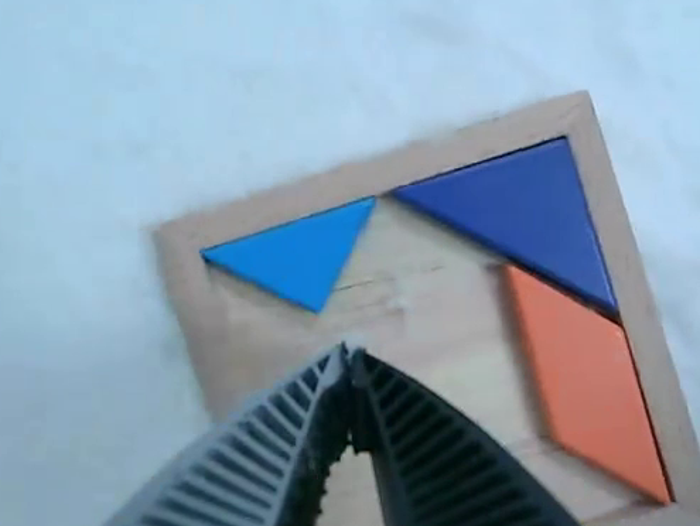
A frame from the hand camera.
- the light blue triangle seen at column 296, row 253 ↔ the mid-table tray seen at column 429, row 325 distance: 41 mm
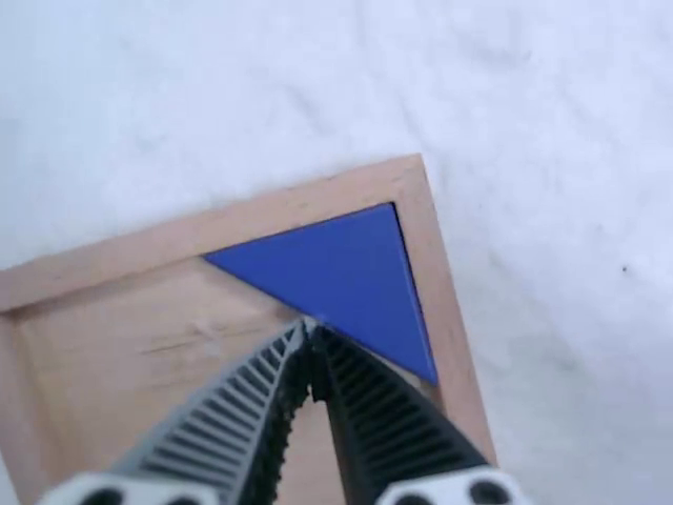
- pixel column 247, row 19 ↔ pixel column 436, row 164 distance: 61 mm
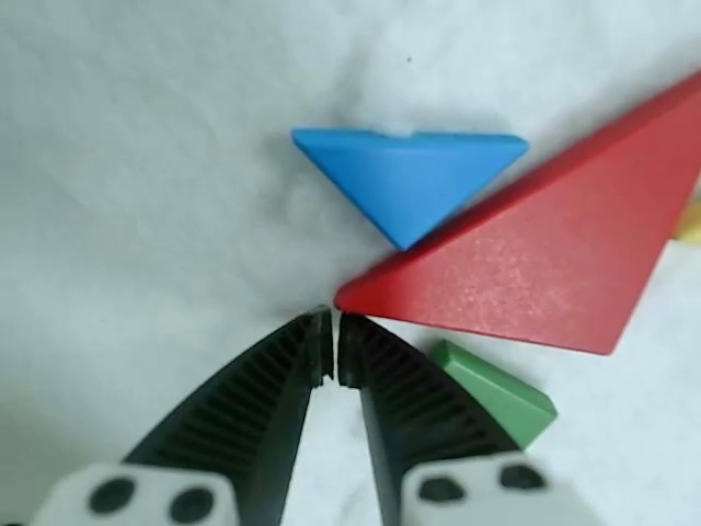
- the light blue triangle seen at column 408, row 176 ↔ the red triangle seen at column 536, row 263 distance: 36 mm
